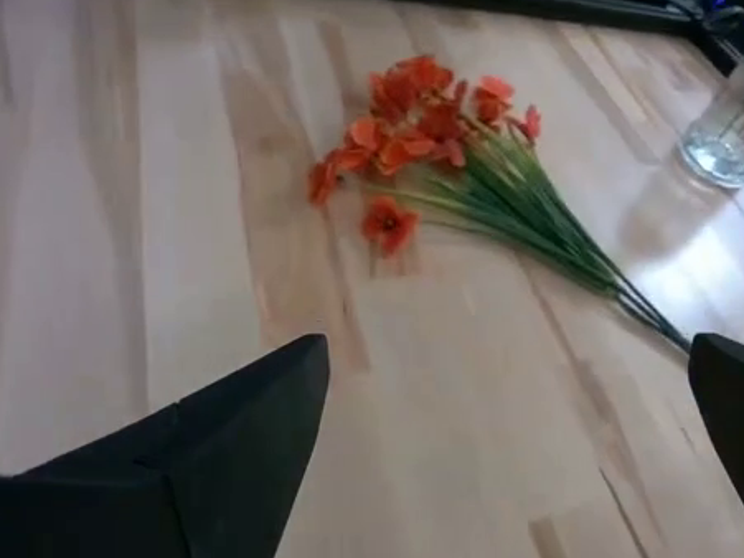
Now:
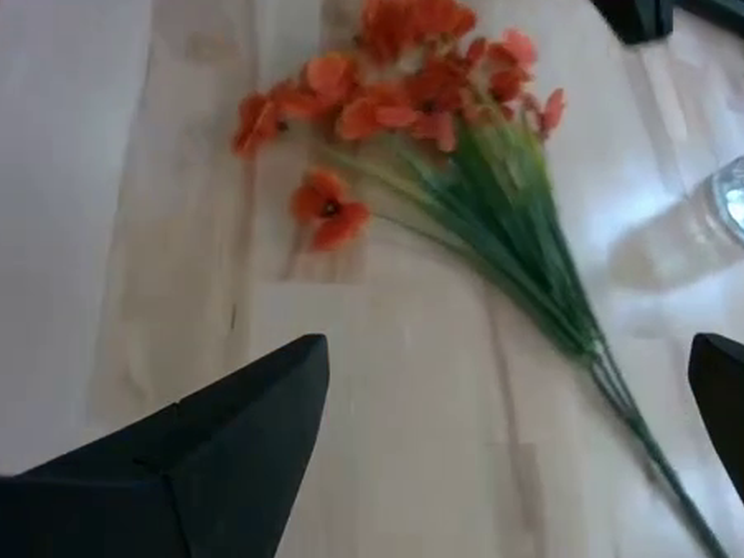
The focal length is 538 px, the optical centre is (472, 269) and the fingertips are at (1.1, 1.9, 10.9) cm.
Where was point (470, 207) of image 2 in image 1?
[488, 202]
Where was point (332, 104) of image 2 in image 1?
[372, 153]
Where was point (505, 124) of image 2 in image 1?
[497, 137]
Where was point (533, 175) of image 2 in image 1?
[527, 167]
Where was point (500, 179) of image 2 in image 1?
[504, 177]
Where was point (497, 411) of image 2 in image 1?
[554, 343]
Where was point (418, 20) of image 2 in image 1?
[414, 84]
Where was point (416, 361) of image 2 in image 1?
[481, 316]
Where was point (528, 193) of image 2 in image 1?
[528, 181]
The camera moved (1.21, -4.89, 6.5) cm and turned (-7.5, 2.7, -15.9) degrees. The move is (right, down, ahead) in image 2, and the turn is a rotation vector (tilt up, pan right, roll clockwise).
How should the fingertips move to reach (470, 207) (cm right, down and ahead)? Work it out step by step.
In image 1: (488, 202)
Lens distortion: small
Without the rotation = (488, 202) rotated by (7.5, -2.7, 15.9) degrees = (491, 134)
Disparity in y = 134 - 207 = -73 px
Pixels from centre = 134 - 269 = -135 px
Depth = (focal length × move down - pixels from centre × move ahead) / disparity = (538 × (-4.89) - (-135) × 6.5) / (-73) = (-2630.82 - (-877.5)) / (-73) = -1753.32 / (-73) = 24.0 cm
Right of the camera = (x - centre x) × depth / focal length = (470 - 472) × 24.0 / 538 = -0.1 cm
Down from the camera = (y - centre y) × depth / focal length = (207 - 269) × 24.0 / 538 = -2.8 cm
From the fingertips = (right, down, depth) - fingertips = (-0.1, -2.8, 24.0) - (1.1, 1.9, 10.9) = (-1.2, -4.7, 13.1) cm
Between the fingers? no
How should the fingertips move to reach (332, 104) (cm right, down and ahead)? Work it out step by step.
In image 1: (372, 153)
Lens distortion: small
Without the rotation = (372, 153) rotated by (7.5, -2.7, 15.9) degrees = (389, 48)
Disparity in x = 389 - 332 = 57 px
Pixels from centre = 389 - 472 = -83 px
Depth = (focal length × move right - pixels from centre × move ahead) / disparity = (538 × 1.21 - (-83) × 6.5) / 57 = (650.98 - (-539.5)) / 57 = 1190.48 / 57 = 20.9 cm
Right of the camera = (x - centre x) × depth / focal length = (332 - 472) × 20.9 / 538 = -5.4 cm
Down from the camera = (y - centre y) × depth / focal length = (104 - 269) × 20.9 / 538 = -6.4 cm
From the fingertips = (right, down, depth) - fingertips = (-5.4, -6.4, 20.9) - (1.1, 1.9, 10.9) = (-6.5, -8.3, 10.0) cm
Between the fingers? no
